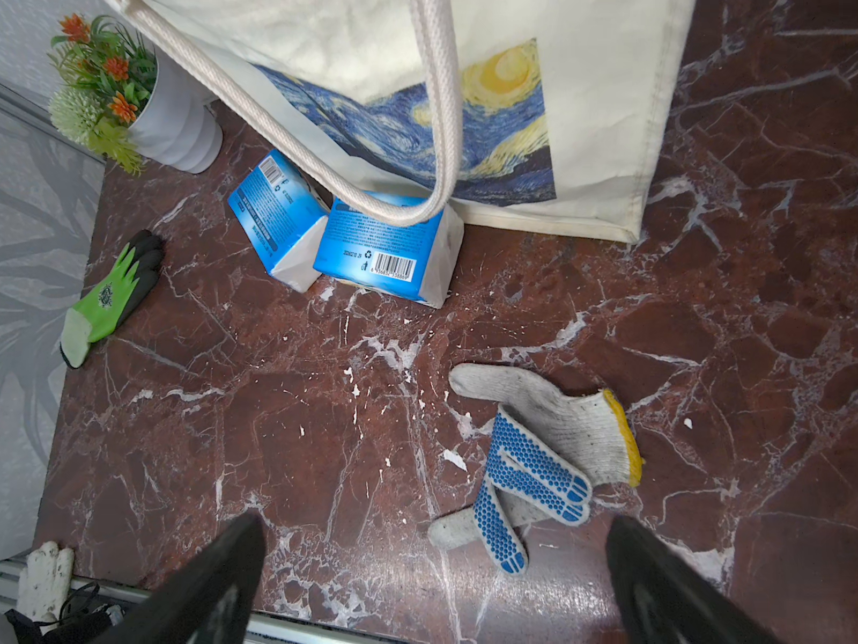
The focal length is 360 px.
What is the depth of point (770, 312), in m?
0.291
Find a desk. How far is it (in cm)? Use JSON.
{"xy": [264, 423], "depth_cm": 45.2}
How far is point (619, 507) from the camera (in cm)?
30.1
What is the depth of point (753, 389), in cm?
28.5
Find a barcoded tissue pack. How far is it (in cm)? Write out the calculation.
Pixel: (386, 246)
Edge pixels: (327, 222), (455, 261)
Size in the image = sqrt((455 - 327)^2 + (261 - 222)^2) = 134 px
Physical size: about 14.1 cm
Depth = focal length * physical size / size in the image = 360 * 14.1 / 134 = 37.9 cm
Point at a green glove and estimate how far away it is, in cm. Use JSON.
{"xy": [106, 294], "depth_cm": 59.8}
